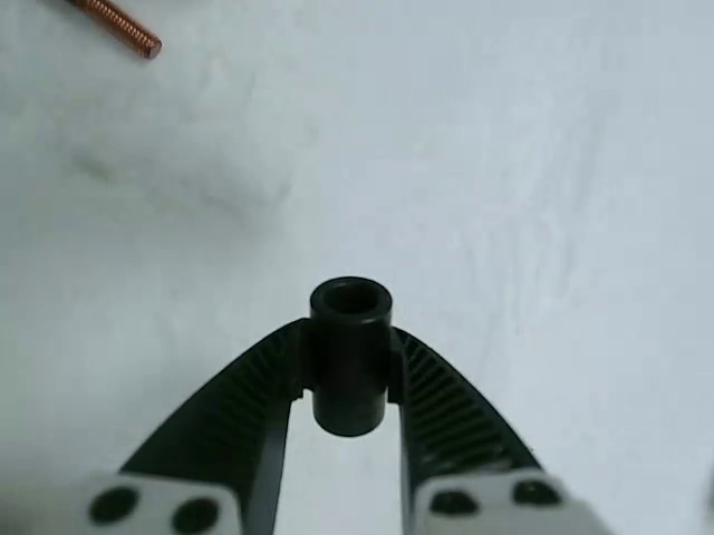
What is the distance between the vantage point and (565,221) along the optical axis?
0.210 metres

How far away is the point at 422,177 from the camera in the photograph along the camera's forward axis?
20.4 cm

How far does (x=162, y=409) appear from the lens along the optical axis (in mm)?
193

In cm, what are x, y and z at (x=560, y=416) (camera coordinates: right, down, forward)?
(8.1, 6.2, 21.1)

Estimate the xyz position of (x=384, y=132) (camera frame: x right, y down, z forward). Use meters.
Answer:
(0.007, -0.055, 0.202)

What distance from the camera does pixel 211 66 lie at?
195 mm

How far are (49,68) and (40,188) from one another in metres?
0.045

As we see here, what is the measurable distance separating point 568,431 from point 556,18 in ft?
0.566

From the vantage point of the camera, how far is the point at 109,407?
190mm

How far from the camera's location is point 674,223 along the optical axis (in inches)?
8.49

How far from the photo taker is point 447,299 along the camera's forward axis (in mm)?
205

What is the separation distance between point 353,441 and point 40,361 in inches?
4.78

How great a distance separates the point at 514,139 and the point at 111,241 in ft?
0.538

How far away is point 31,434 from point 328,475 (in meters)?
0.112

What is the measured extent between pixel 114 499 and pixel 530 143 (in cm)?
19.1

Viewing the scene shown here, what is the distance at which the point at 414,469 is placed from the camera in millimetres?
85

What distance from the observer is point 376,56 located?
0.202 meters

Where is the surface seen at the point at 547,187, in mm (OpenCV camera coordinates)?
(75, -33, 210)
